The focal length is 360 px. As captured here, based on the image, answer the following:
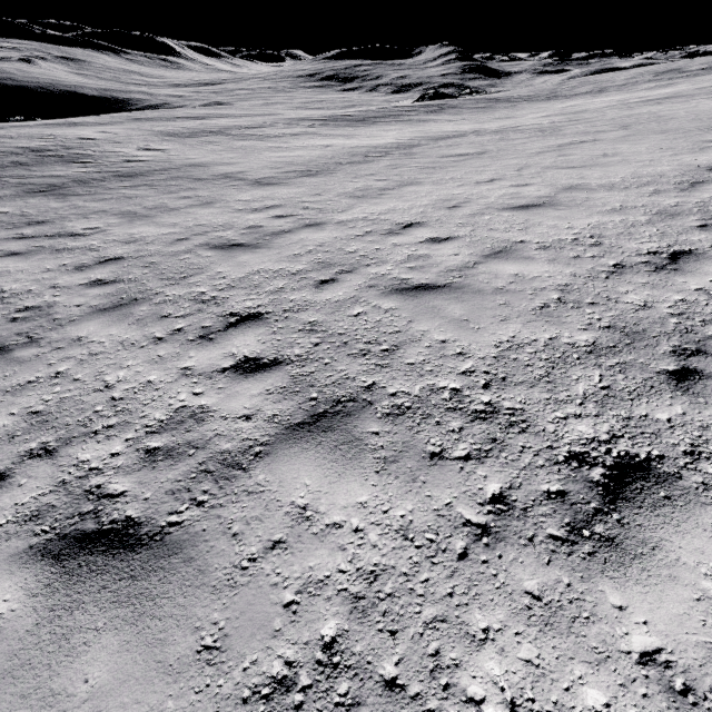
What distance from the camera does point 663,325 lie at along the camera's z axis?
143 inches

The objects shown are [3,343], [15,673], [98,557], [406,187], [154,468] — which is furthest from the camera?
[406,187]

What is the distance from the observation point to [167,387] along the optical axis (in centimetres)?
366

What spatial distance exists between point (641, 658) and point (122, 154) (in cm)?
2289

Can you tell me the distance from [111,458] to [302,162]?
14538 mm

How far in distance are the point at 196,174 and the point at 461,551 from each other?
15.2m

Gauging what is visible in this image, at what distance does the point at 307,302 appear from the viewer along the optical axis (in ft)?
15.9

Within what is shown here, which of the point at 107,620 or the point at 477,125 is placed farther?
the point at 477,125

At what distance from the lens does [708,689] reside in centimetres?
157

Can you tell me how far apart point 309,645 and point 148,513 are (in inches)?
57.4

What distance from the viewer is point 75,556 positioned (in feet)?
7.59

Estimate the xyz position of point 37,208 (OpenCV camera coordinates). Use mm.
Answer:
(-8883, -4108, 9922)

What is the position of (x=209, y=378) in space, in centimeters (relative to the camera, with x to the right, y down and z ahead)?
(-153, 24, 371)

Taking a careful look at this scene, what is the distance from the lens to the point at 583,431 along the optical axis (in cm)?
272

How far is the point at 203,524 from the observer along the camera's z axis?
242cm

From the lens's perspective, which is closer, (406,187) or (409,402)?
(409,402)

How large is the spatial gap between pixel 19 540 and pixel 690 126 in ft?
66.2

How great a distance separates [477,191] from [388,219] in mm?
2734

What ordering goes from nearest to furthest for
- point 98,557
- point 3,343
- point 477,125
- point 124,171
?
1. point 98,557
2. point 3,343
3. point 124,171
4. point 477,125

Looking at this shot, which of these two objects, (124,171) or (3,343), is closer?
(3,343)

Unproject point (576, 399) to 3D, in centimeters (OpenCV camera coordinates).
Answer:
(185, 37, 298)

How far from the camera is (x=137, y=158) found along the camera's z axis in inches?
647

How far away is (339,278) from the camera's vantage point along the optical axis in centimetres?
534
